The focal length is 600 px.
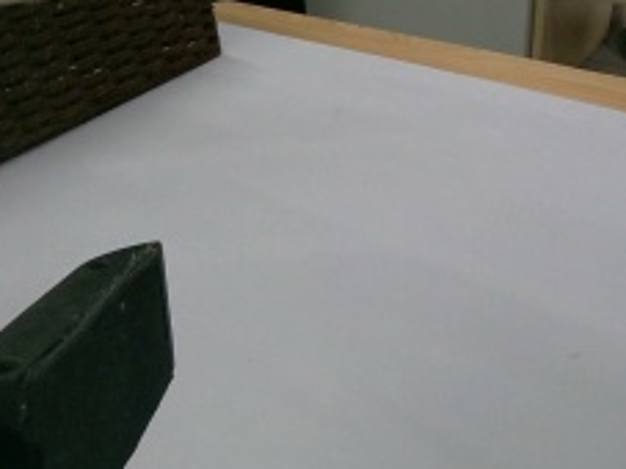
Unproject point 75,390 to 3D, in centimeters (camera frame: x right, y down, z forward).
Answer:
(-2.7, 1.8, 7.2)

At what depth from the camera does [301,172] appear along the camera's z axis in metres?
0.39

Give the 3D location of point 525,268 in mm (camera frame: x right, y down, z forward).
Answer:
(107, 17, 292)

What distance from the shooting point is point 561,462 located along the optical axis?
8.36 inches

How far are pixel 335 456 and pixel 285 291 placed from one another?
9.8cm

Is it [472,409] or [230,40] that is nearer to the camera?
[472,409]

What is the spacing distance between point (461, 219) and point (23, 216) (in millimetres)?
272

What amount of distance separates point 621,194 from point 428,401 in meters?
0.18

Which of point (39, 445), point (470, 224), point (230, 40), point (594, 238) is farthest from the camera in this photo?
point (230, 40)

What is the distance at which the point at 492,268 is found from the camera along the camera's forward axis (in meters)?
0.30

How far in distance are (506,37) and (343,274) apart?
1.38 m

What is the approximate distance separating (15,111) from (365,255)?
28.7cm

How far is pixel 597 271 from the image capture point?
284mm

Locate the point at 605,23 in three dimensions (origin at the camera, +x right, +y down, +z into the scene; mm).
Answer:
(919, -663, 1794)

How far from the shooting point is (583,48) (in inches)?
67.05

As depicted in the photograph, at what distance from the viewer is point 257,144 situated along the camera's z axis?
1.407 feet

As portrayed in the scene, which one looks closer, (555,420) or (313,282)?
(555,420)

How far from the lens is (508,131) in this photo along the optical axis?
397 mm

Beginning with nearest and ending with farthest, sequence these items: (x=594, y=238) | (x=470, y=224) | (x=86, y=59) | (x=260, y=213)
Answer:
(x=594, y=238)
(x=470, y=224)
(x=260, y=213)
(x=86, y=59)

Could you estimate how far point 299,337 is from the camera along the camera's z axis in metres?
0.28

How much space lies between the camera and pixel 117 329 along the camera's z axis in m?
0.08

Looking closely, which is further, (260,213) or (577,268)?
(260,213)

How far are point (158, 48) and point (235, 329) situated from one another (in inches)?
12.28
